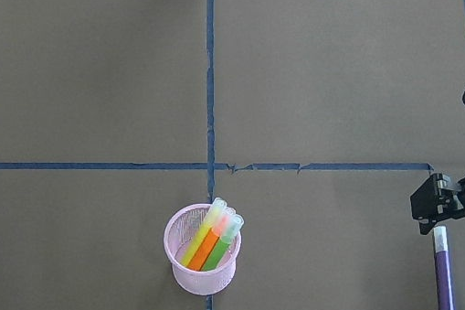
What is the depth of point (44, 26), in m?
0.979
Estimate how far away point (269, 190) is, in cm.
88.9
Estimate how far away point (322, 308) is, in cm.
82.7
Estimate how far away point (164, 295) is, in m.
0.830
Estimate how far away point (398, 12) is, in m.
0.991
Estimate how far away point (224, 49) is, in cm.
97.2
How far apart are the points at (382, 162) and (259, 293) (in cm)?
26.1
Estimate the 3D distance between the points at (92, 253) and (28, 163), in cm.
16.6
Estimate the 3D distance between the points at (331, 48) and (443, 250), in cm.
35.4
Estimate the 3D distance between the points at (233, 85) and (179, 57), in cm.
9.7
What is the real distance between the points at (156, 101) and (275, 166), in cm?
20.1
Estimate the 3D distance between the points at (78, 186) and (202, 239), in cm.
22.0
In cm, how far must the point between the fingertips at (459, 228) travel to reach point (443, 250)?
9.6
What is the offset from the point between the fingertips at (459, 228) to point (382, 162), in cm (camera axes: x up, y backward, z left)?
9.6, -14.4, 5.6
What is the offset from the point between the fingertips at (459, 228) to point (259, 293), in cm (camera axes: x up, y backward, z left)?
-8.3, -7.5, 23.3
